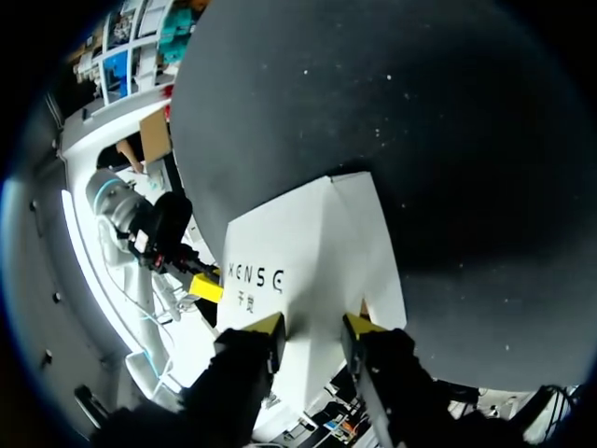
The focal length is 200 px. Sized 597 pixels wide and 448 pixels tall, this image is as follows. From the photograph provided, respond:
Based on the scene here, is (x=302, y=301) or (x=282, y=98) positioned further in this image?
(x=282, y=98)

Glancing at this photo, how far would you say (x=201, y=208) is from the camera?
0.52 meters

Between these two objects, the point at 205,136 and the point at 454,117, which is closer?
the point at 454,117

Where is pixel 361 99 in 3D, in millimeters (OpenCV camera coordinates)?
(32, -91, 100)

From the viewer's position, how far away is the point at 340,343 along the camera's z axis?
0.10 meters

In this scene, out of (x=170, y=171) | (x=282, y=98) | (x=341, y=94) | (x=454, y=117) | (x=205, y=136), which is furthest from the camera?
(x=170, y=171)

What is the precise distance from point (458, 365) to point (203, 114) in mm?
521

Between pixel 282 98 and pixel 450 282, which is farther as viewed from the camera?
pixel 282 98

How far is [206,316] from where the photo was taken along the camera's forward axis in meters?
1.76

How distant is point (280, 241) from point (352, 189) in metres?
0.06

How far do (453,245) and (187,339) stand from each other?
367.2cm

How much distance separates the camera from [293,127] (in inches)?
5.92

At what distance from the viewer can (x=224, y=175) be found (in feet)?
0.96

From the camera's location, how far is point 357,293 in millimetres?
111

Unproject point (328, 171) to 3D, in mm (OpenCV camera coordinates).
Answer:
(13, -54, 149)

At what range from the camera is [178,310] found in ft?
4.46

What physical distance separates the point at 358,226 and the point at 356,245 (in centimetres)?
1.1

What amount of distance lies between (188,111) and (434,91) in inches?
19.20

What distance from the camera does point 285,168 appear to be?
183 millimetres

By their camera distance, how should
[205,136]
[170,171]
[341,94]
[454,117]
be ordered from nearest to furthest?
[454,117]
[341,94]
[205,136]
[170,171]

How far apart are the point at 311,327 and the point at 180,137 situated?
641 millimetres

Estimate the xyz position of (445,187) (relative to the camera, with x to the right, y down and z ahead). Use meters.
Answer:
(0.078, -0.031, 0.092)

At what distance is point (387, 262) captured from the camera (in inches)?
5.19
